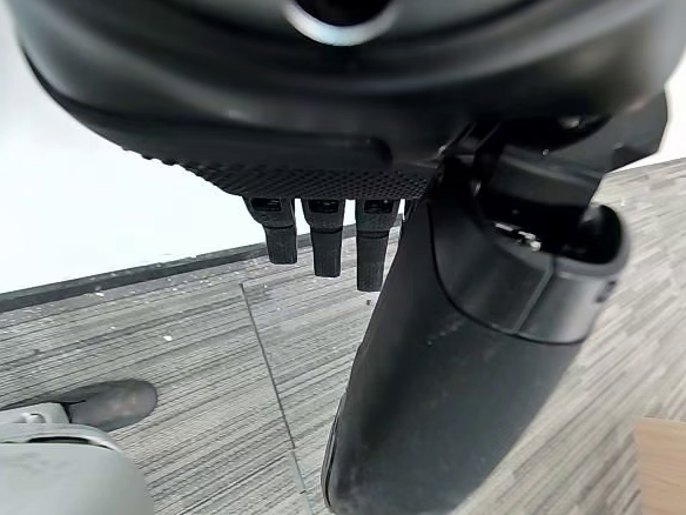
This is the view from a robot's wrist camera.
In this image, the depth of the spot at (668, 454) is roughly 98.8 centimeters.
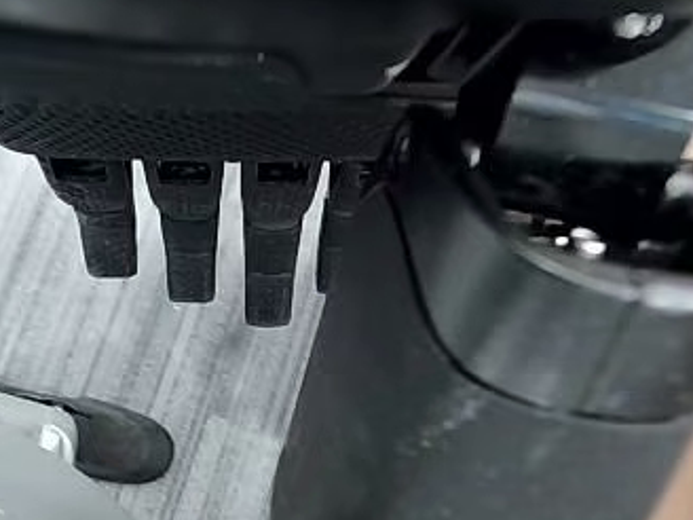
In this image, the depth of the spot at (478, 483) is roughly 6.1 centimeters.
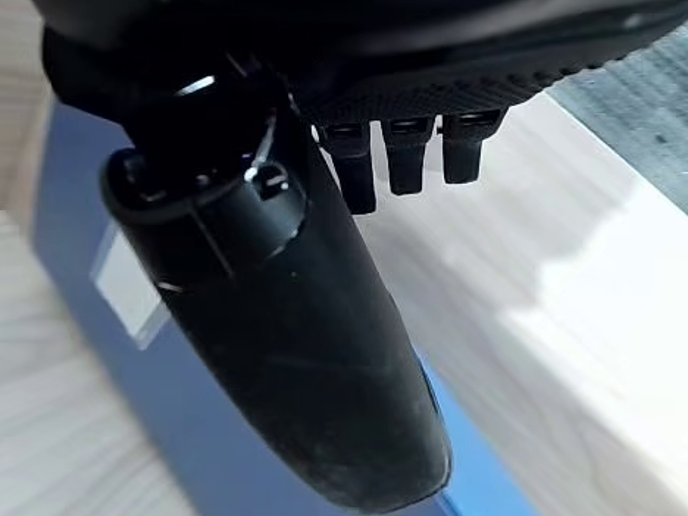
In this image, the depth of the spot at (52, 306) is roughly 35.2 centimeters.
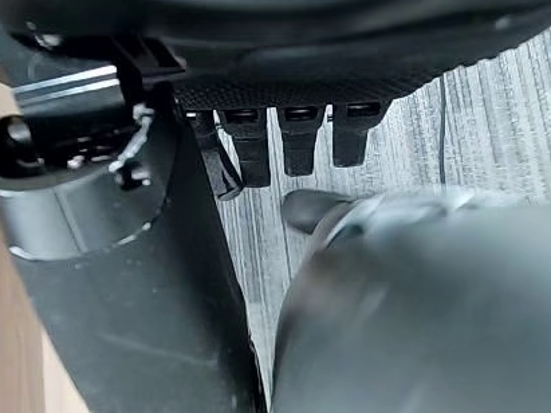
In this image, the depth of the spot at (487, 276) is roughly 9.2 centimeters.
